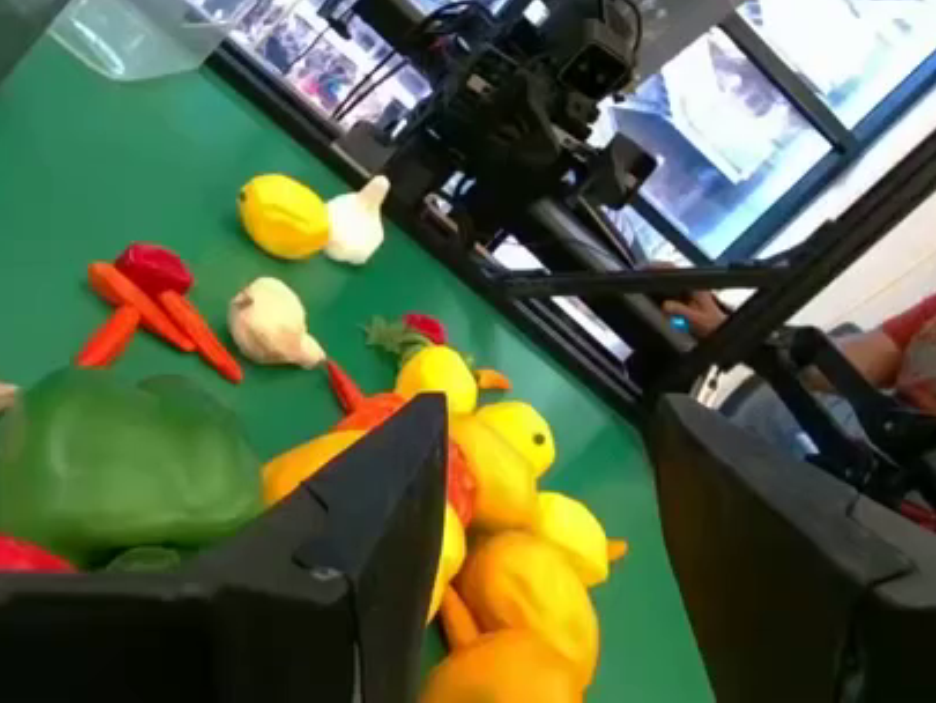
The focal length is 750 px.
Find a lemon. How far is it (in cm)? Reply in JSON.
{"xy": [280, 206], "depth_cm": 48.6}
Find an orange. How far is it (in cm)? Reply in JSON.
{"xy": [507, 669], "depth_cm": 30.1}
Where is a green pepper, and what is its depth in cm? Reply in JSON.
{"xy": [125, 470], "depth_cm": 20.0}
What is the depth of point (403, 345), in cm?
51.8
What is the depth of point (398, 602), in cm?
7.8
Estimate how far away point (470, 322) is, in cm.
68.3
